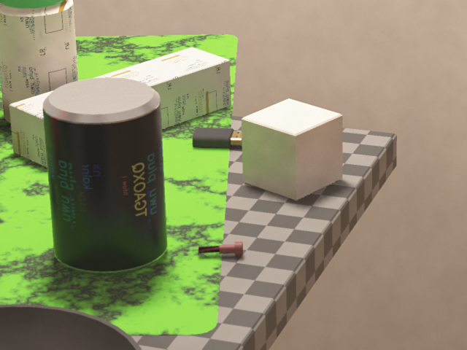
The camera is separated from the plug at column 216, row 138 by 121.7 cm.
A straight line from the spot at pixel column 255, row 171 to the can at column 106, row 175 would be 17.6 cm long.
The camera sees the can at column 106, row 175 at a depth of 100.0 cm.
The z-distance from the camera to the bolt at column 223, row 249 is 104.9 cm.
